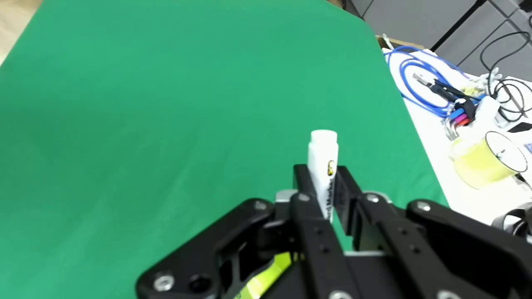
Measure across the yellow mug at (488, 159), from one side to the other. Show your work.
Physical span ~ 8.9 cm
Opposite edges: (480, 139), (497, 181)
Span in the image = sqrt((497 - 480)**2 + (181 - 139)**2) = 45 px
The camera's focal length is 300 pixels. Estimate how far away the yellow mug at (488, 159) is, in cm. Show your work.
Depth = focal length * physical span / span in the image = 300 * 8.9 / 45 = 59.3 cm
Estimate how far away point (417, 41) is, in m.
1.96
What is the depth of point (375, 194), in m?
0.13
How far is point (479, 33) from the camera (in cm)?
159.6
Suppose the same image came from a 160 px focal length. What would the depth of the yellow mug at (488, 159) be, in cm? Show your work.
Depth = focal length * physical span / span in the image = 160 * 8.9 / 45 = 31.6 cm
